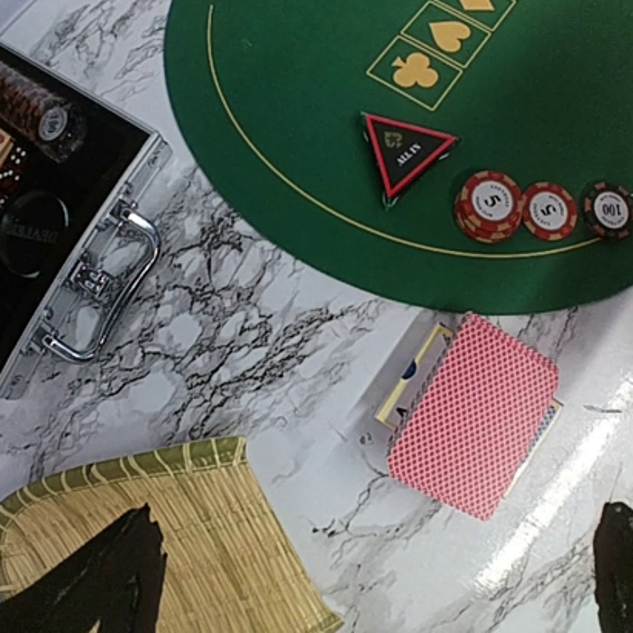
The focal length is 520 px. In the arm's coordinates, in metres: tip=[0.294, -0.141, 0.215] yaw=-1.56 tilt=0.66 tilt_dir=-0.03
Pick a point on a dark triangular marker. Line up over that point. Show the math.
Dark triangular marker: pixel (408, 148)
Going straight down, the gripper lands at: (367, 445)
Gap right in the picture ≈ 0.029 m
Gap up in the picture ≈ 0.182 m
Picture right, in the arm's axes = (cos(yaw), sin(yaw)) = (cos(-1.56), sin(-1.56)) = (0.011, -1.000)
Picture up, in the arm's axes = (-sin(yaw), cos(yaw)) = (1.000, 0.011)
Move = gap right × picture right + gap up × picture up = 0.029 × (0.011, -1.000) + 0.182 × (1.000, 0.011) = (0.182, -0.027) m
New position = tip + move = (0.294, -0.141) + (0.182, -0.027) = (0.476, -0.168) m
Distance to move = √(0.182² + (-0.027)²) = 0.184 m
Lined up before moving (within 0.02 m)? 0.184 ≥ 0.02, so no
